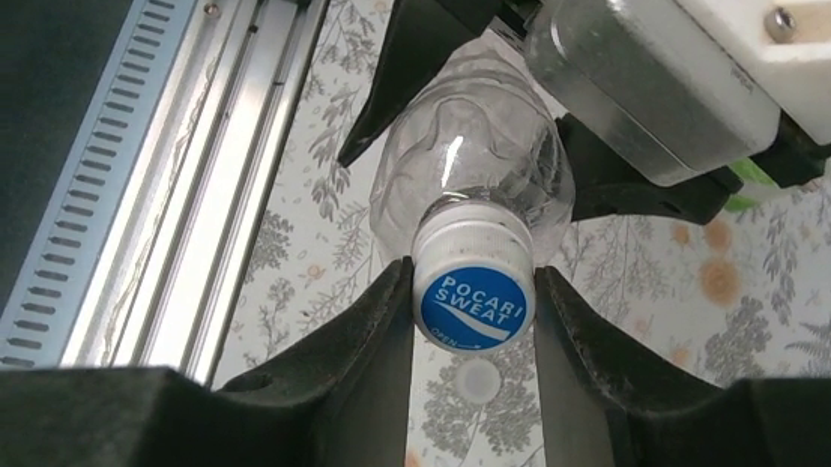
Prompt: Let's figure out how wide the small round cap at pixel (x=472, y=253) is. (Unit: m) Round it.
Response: Just about 0.03 metres.

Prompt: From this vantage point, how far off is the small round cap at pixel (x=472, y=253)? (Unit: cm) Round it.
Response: Roughly 13 centimetres from the viewpoint.

